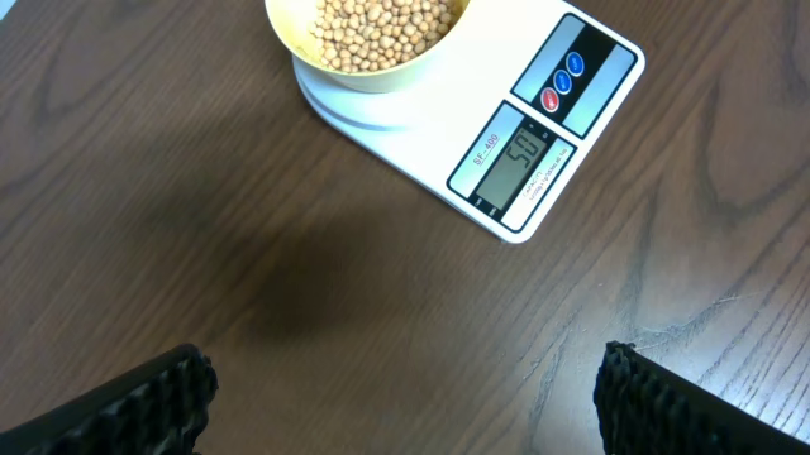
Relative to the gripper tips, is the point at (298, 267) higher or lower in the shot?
higher

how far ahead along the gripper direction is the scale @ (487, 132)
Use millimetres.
188 mm

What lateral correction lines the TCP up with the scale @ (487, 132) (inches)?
right: 2.0 in

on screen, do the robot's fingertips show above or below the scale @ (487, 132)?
below

